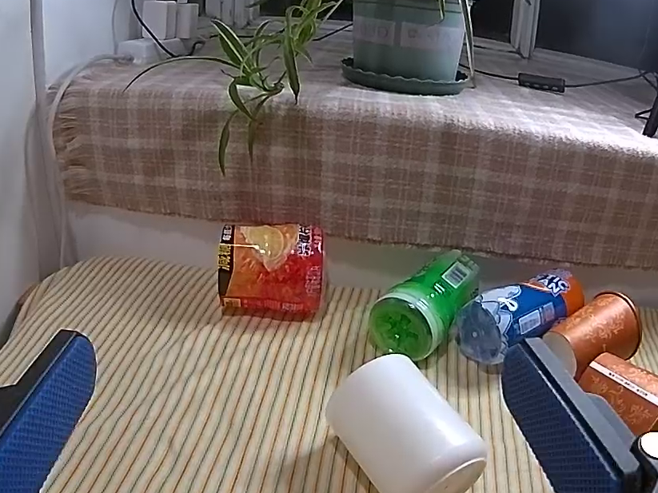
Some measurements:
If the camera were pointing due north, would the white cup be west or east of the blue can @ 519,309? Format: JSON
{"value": "west"}
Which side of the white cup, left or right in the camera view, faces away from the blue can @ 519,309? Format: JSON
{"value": "left"}
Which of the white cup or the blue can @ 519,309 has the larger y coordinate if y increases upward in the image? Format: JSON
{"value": "the blue can"}
